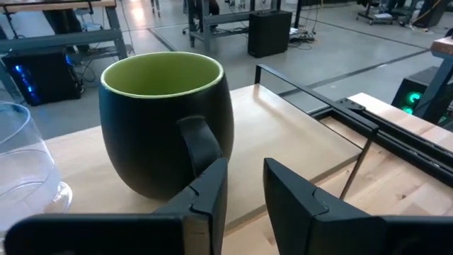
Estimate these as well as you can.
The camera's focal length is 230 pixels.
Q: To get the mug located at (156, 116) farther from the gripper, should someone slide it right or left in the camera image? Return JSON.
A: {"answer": "left"}
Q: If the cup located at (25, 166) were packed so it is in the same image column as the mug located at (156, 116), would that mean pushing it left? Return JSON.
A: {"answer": "no"}
